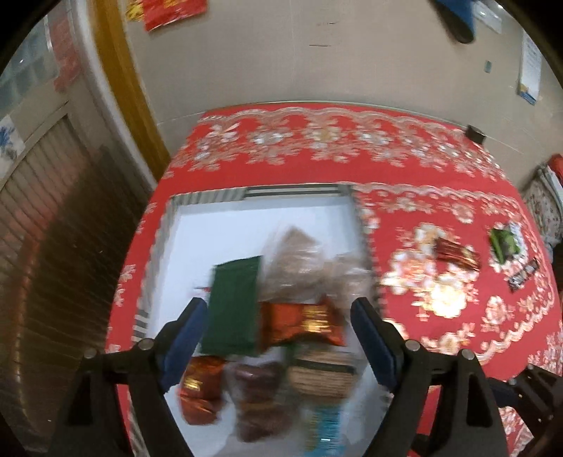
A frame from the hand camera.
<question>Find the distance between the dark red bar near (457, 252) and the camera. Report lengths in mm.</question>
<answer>209</answer>
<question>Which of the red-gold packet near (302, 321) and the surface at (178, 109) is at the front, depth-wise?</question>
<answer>red-gold packet near (302, 321)</answer>
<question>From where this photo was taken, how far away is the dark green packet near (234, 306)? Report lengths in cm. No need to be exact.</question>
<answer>18</answer>
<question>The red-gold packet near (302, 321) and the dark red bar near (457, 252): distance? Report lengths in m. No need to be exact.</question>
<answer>0.22</answer>
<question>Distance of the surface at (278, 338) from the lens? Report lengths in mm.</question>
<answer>164</answer>
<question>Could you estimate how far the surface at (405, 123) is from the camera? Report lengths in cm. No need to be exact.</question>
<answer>40</answer>
